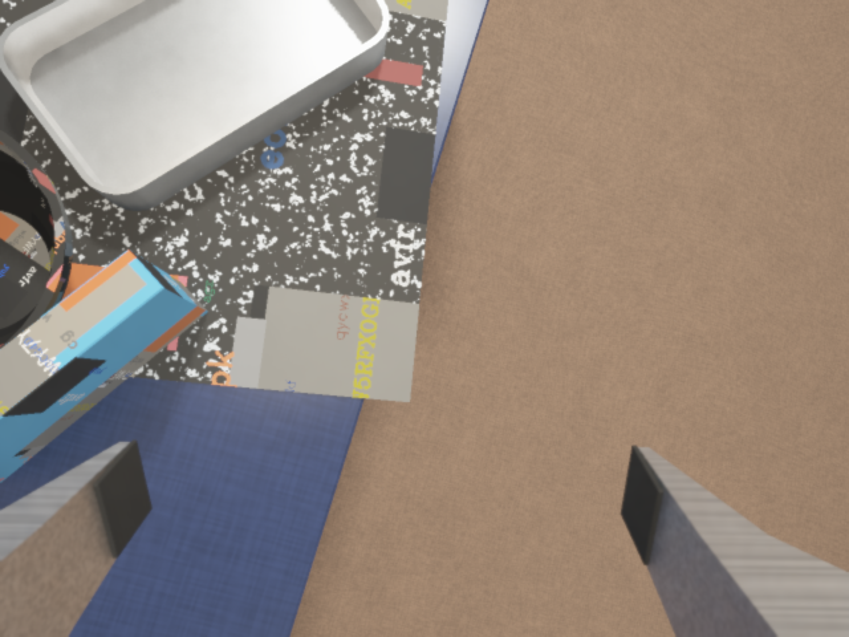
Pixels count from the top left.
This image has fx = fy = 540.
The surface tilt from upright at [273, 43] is 90 degrees.
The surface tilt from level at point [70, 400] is 90 degrees.
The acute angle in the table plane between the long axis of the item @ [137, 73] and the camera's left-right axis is 37 degrees.
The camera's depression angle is 79 degrees.
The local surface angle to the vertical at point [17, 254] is 90 degrees.
